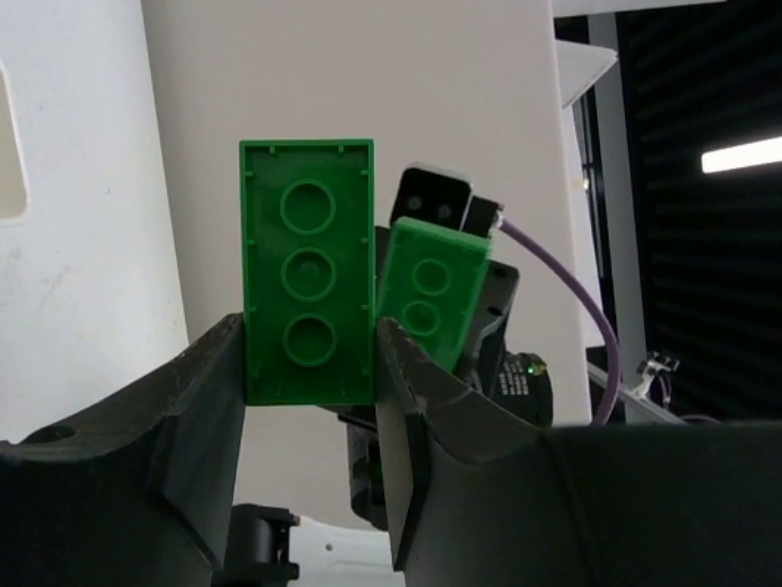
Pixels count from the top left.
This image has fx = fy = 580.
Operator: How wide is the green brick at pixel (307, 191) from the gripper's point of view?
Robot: 3.2cm
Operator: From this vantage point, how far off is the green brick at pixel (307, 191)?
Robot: 14.0cm
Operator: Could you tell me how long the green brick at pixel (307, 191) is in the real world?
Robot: 6.4cm
